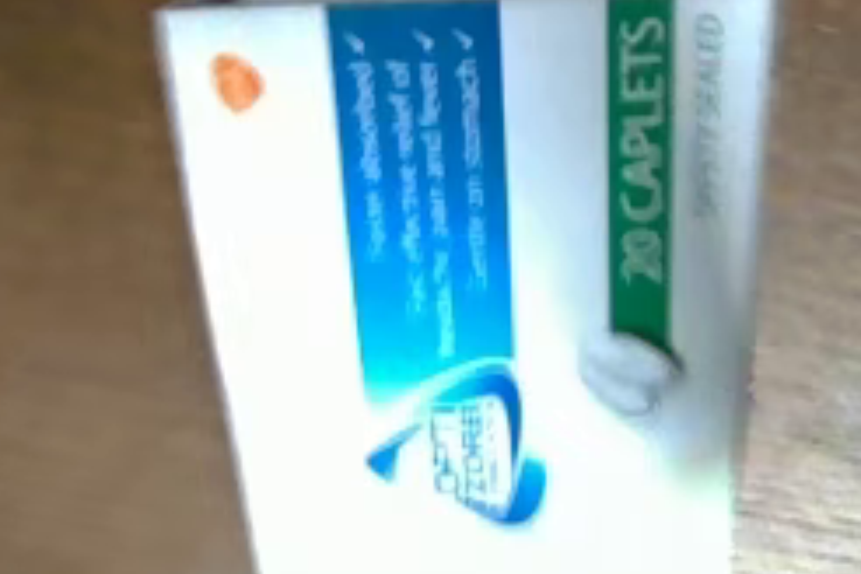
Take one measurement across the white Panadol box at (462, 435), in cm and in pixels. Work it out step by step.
Actual span ≈ 4.2 cm
Endpoints: (236, 435), (740, 435)
Span in pixels = 740 - 236 = 504 px
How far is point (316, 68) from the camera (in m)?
0.081
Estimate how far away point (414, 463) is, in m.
0.096
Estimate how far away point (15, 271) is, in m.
0.134
